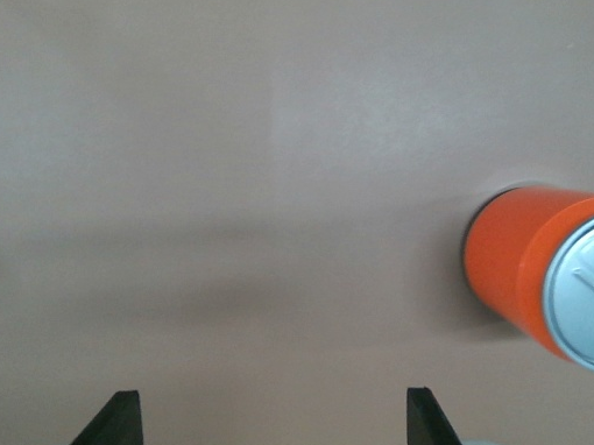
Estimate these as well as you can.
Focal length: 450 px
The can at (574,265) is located 36.2 cm from the end effector's fingertips.
